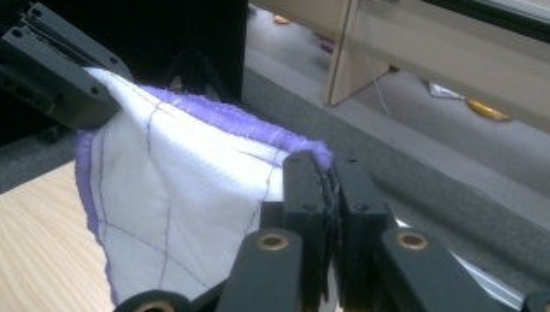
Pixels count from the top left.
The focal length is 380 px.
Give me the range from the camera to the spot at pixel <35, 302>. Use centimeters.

around 41.1 centimeters

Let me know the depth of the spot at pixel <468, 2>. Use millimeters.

around 824 millimeters

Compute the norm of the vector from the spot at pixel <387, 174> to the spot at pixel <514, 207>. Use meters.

around 0.513 meters

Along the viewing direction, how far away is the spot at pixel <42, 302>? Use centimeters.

around 41.1 centimeters

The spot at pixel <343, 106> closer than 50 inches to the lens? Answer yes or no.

no

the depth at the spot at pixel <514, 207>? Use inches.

around 57.5 inches

